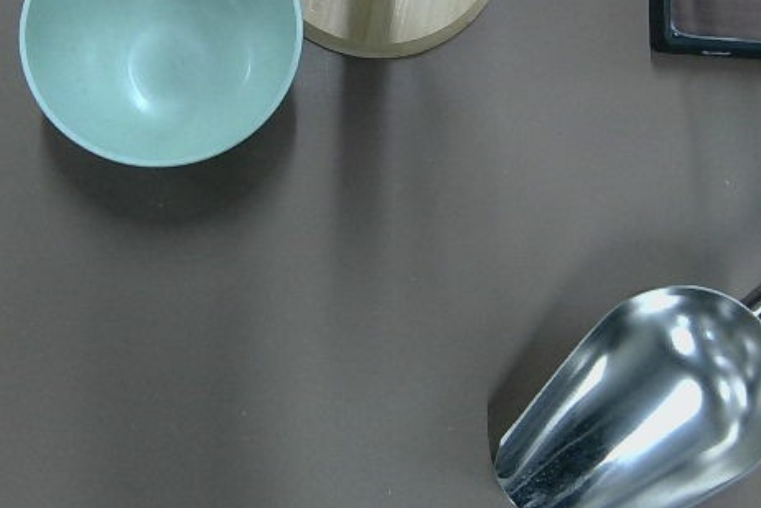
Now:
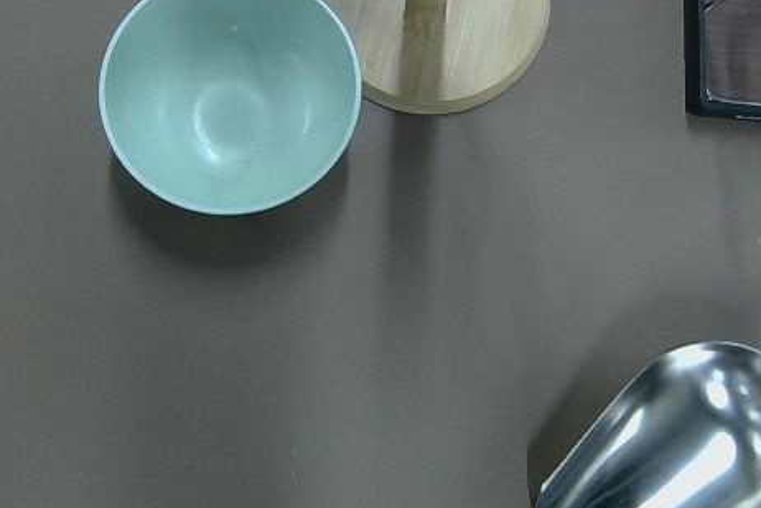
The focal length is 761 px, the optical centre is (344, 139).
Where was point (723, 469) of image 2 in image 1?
[689, 416]
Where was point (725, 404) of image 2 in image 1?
[691, 350]
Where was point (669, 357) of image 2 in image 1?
[633, 302]
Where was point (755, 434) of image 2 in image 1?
[721, 380]
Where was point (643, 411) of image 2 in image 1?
[606, 358]
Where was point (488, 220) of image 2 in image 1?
[444, 167]
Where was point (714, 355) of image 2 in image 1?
[679, 300]
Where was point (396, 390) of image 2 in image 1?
[349, 346]
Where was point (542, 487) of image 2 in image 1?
[502, 440]
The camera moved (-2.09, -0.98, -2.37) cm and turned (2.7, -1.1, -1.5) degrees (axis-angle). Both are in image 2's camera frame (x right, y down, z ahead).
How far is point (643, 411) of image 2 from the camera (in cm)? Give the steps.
In image 1: (606, 358)
Lens distortion: small
With the camera's turn undone = (606, 358) rotated by (-2.7, 1.1, 1.5) degrees = (620, 406)
Shift in x = 620 - 643 = -23 px
Pixels from centre = 620 - 344 = 276 px
Depth = (focal length × move right - pixels from centre × move ahead) / shift = (761 × (-2.09) - 276 × (-2.37)) / (-23) = (-1590.49 - (-654.12)) / (-23) = -936.37 / (-23) = 40.7 cm
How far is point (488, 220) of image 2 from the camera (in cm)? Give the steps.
In image 1: (444, 167)
Lens distortion: small
With the camera's turn undone = (444, 167) rotated by (-2.7, 1.1, 1.5) degrees = (458, 206)
Shift in x = 458 - 488 = -30 px
Pixels from centre = 458 - 344 = 114 px
Depth = (focal length × move right - pixels from centre × move ahead) / shift = (761 × (-2.09) - 114 × (-2.37)) / (-30) = (-1590.49 - (-270.18)) / (-30) = -1320.31 / (-30) = 44.0 cm
